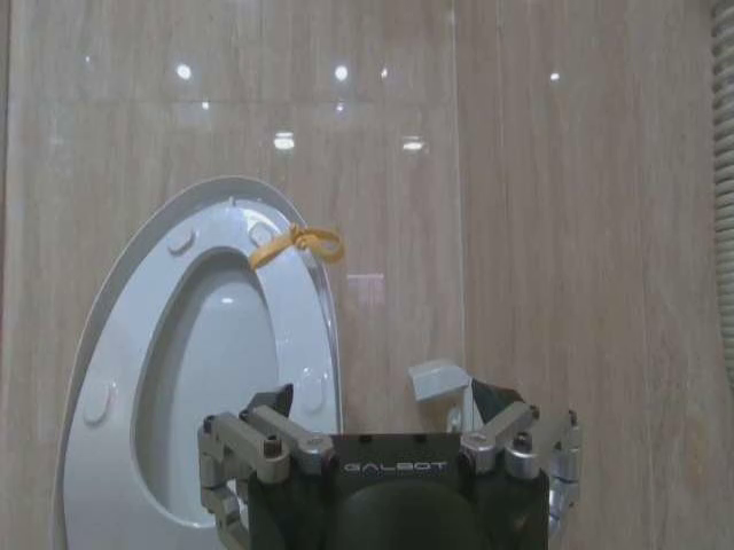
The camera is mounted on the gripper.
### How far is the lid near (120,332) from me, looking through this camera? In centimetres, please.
56.9 centimetres.

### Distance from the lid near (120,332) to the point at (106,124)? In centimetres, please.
55.0 centimetres.

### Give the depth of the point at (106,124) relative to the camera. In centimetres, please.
90.3 centimetres.

